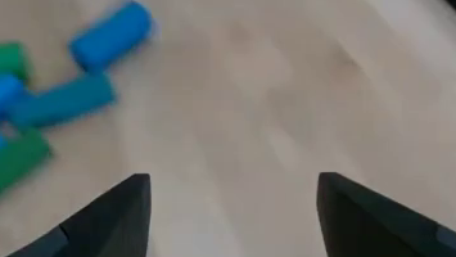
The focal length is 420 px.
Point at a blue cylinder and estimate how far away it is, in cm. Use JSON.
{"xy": [113, 36], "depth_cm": 30.6}
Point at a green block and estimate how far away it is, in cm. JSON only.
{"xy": [5, 167], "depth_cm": 26.0}
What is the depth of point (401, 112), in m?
0.298
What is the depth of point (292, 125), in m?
0.292
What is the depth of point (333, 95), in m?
0.306
